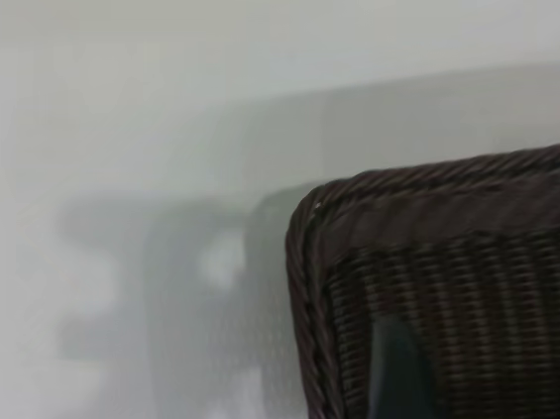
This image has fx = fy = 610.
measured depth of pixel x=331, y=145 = 41.1 cm.
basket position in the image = x=448, y=276
